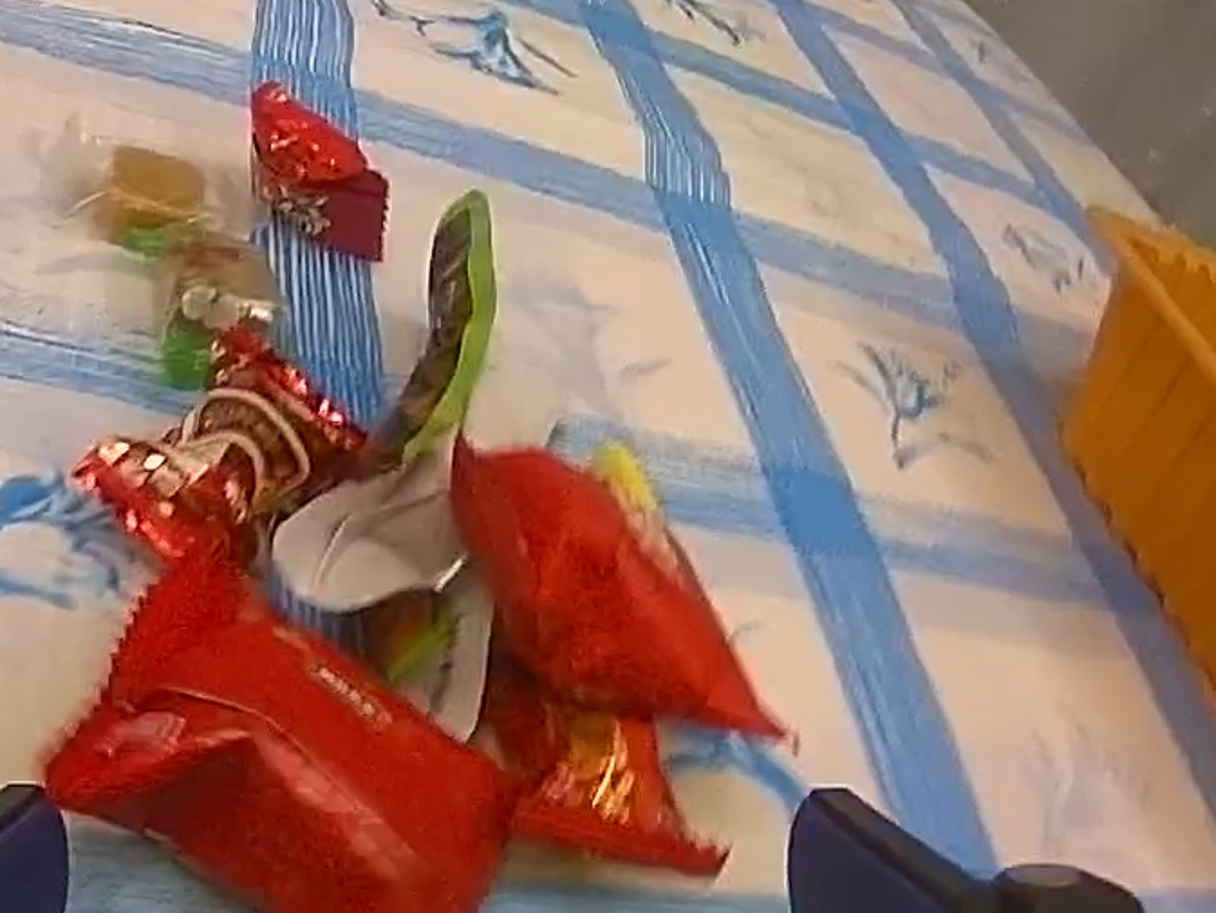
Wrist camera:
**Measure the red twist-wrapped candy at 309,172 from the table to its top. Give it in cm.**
2.0

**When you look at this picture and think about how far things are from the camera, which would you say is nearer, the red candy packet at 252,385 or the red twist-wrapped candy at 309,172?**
red candy packet

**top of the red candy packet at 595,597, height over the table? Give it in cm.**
4.2

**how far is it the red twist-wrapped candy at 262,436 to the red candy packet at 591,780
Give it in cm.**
7.5

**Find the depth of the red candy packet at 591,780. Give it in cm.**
19.1

